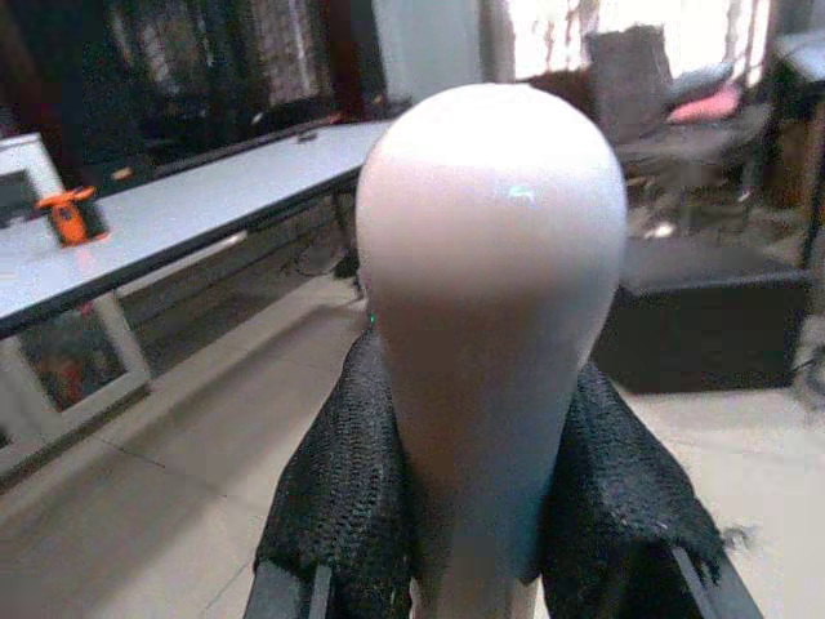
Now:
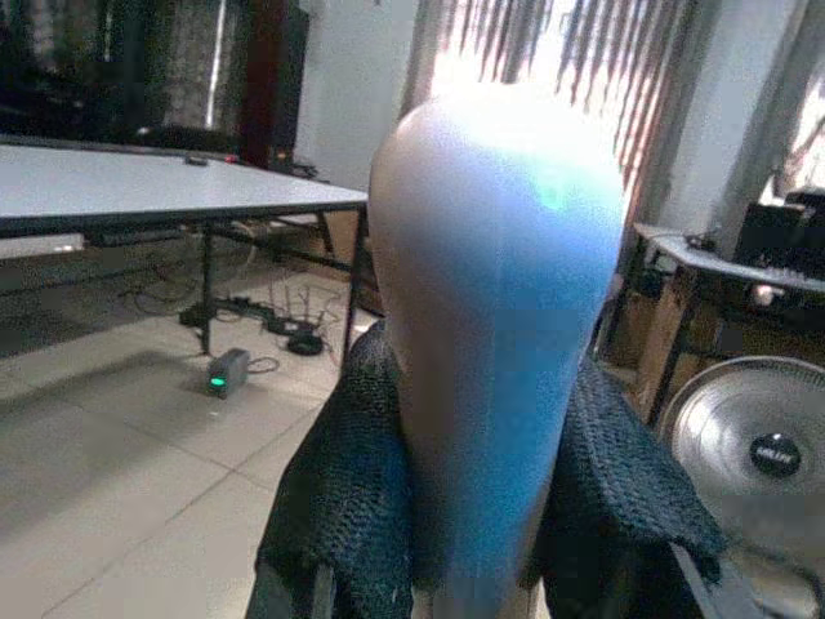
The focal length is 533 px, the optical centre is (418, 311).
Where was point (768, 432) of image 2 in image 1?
out of view
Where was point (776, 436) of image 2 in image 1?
out of view
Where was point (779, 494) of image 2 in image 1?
out of view
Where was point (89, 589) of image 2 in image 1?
hidden
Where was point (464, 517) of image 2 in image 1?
on the gripper
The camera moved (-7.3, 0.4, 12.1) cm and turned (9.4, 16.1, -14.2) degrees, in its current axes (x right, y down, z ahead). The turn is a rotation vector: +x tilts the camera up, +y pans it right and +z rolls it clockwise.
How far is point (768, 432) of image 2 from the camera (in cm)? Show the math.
In image 1: out of view, so can't triangulate
Estimated depth ≈ 109.7 cm
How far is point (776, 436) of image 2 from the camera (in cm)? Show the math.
In image 1: out of view, so can't triangulate
Estimated depth ≈ 107.7 cm
